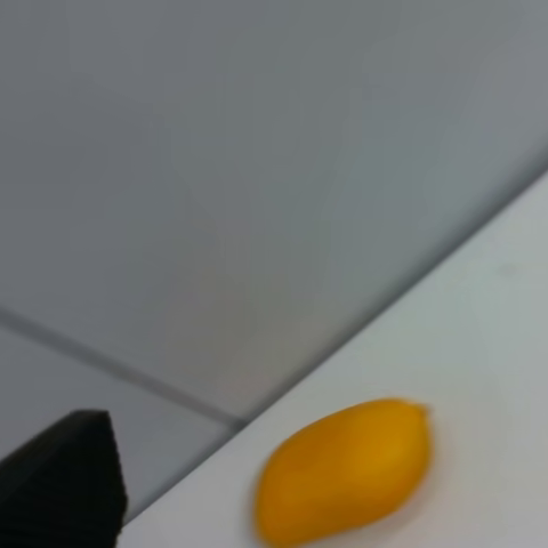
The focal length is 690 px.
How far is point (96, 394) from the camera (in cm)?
41.2
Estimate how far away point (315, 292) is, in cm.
45.3
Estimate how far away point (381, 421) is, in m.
0.35
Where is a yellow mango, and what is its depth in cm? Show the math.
Position in the image: (347, 468)
Edges: (256, 500), (430, 441)
Size in the image = √((430 - 256)² + (500 - 441)²) = 184 px
Real size ≈ 9.3 cm
Depth = focal length · real size / size in the image = 690 · 9.3 / 184 = 34.9 cm
